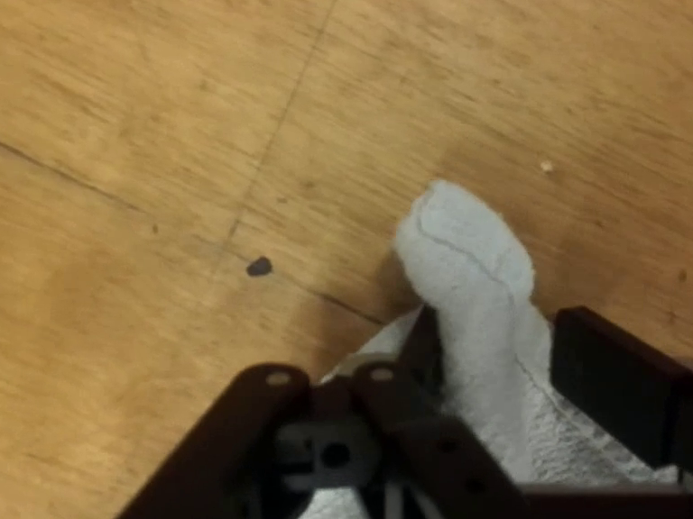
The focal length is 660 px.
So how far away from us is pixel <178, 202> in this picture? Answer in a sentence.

Pixel <178, 202> sits about 17.3 centimetres away.

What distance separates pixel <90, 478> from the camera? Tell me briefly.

18.2 centimetres.

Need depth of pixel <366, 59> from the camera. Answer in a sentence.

That's 16.5 centimetres.

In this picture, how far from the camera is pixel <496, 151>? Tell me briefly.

Looks like 16.5 centimetres.

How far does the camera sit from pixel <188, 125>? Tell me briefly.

Close to 17.0 centimetres.

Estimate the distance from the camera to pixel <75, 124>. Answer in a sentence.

Pixel <75, 124> sits about 17.3 centimetres away.

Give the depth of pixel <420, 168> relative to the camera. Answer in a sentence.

The depth is 16.7 centimetres.

